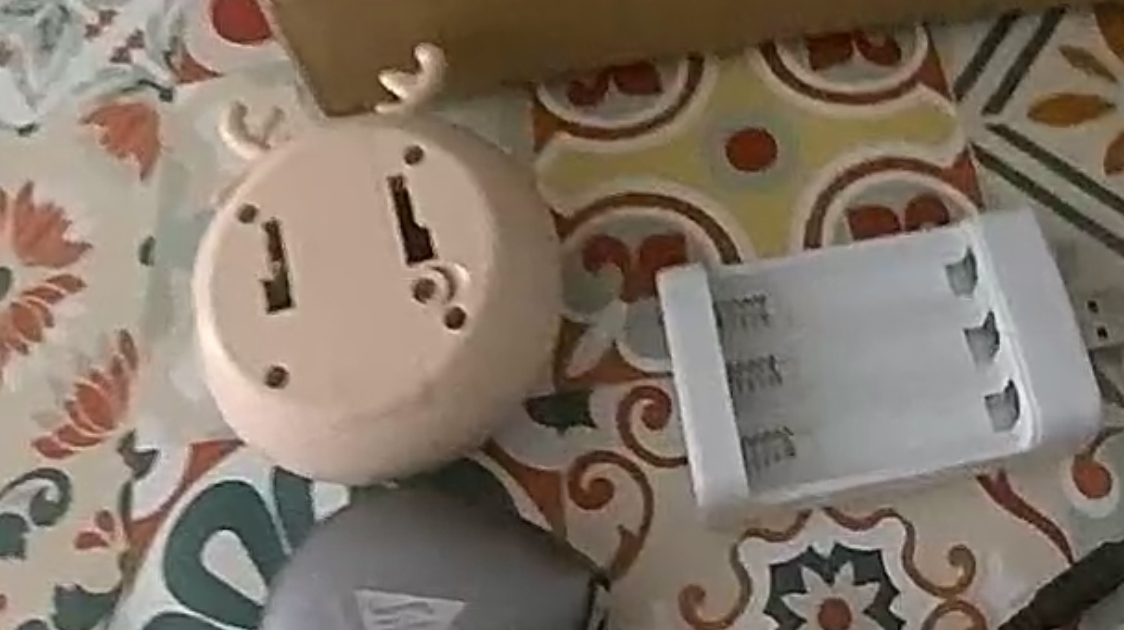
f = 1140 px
(1) Locate the pink round gadget first; is the white battery holder seen at (900, 360) on its left or right side in the image?
Solution: right
(2) Quick check: is the pink round gadget too wide for fingers that open to 0.15m?
Solution: no
